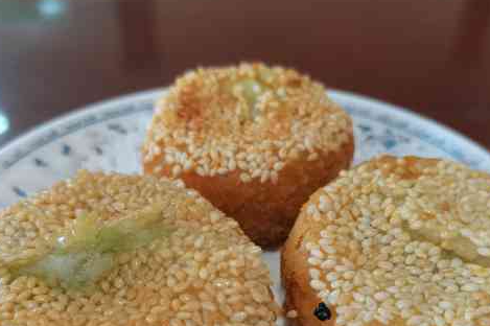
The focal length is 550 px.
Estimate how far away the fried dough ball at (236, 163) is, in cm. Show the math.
Edges: (174, 80), (331, 180)
Physical size ~ 6.6 cm
Size in pixels = sqrt((331 - 174)**2 + (180 - 80)**2) = 186 px
Distance = focal length * physical size / size in pixels = 550 * 6.6 / 186 = 19.5 cm
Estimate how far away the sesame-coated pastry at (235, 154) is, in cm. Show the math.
Edges: (169, 86), (324, 185)
Physical size ~ 6.6 cm
Size in pixels = sqrt((324 - 169)**2 + (185 - 86)**2) = 184 px
Distance = focal length * physical size / size in pixels = 550 * 6.6 / 184 = 19.7 cm
